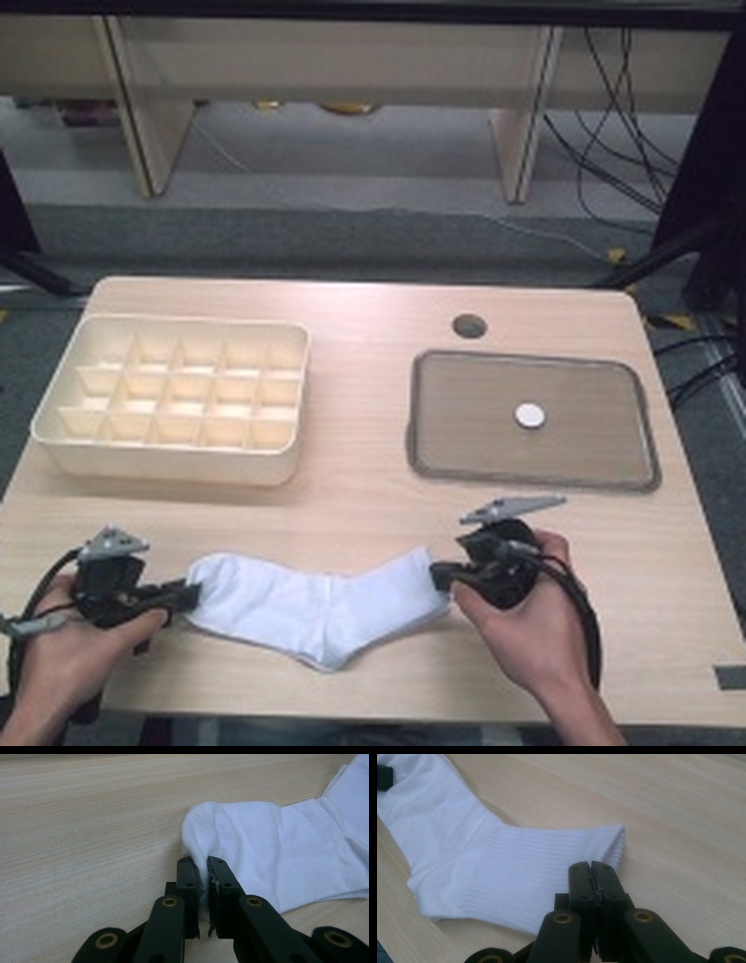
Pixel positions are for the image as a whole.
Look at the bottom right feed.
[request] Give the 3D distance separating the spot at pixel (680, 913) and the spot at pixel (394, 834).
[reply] roughly 24 cm
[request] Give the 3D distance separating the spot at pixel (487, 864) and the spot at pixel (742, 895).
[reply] roughly 16 cm
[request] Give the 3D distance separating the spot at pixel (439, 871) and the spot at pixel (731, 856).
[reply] roughly 20 cm
